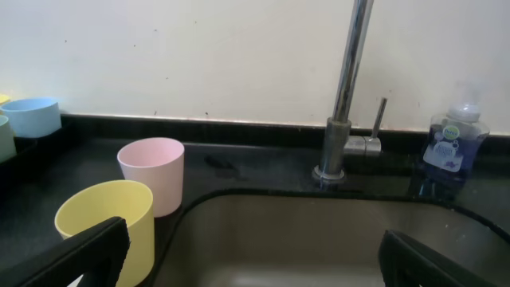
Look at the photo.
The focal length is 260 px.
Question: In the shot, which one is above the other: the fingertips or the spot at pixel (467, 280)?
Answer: the fingertips

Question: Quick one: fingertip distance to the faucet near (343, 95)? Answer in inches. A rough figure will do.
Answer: 13in

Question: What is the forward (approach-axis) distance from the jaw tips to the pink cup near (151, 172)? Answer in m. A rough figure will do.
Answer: 0.17m

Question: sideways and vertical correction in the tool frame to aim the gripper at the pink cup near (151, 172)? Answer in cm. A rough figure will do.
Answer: 12cm left, 9cm down

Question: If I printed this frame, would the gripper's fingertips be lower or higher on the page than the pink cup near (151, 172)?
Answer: lower

